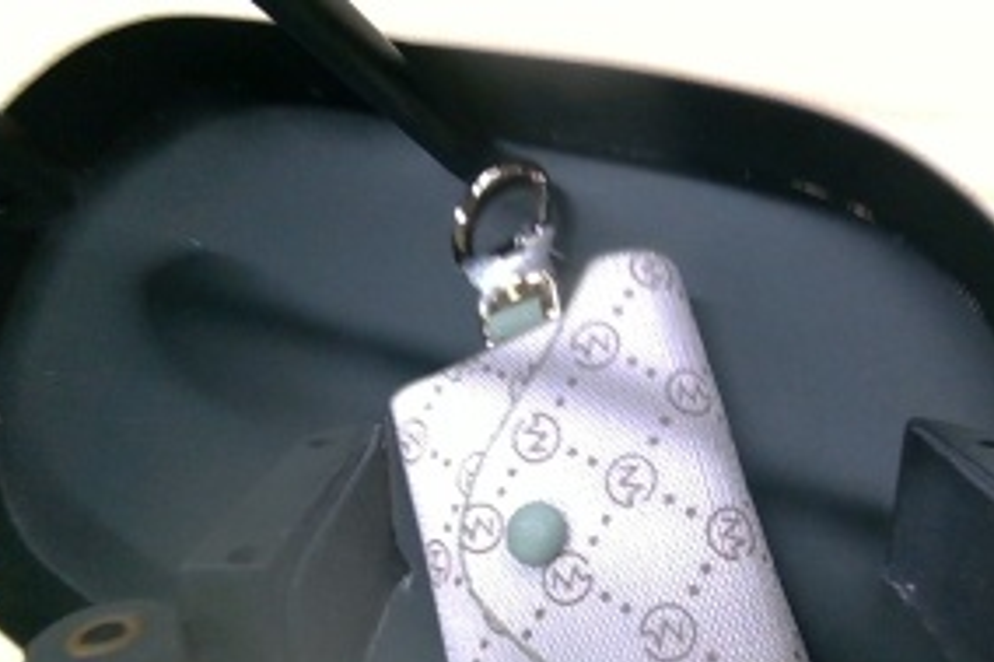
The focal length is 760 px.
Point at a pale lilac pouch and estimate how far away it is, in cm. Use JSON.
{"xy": [624, 593], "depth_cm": 11.7}
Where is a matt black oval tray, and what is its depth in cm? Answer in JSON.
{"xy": [82, 404], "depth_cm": 21.8}
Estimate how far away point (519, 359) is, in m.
0.137
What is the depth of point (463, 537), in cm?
12.9
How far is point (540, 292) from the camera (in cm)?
15.2
